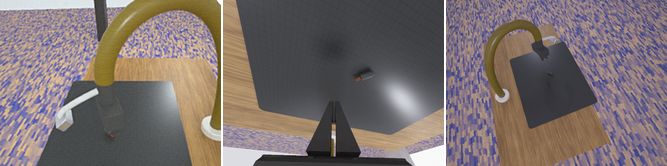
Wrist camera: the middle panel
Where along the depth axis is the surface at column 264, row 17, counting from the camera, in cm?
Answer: 13.9 centimeters
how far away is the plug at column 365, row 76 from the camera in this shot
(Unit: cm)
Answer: 19.1 centimeters
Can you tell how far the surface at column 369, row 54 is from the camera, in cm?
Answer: 17.7 centimeters
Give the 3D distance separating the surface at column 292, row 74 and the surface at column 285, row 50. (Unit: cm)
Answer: 5.5 centimeters
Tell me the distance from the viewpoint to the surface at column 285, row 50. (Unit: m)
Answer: 0.170 meters
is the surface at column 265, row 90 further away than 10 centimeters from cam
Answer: yes
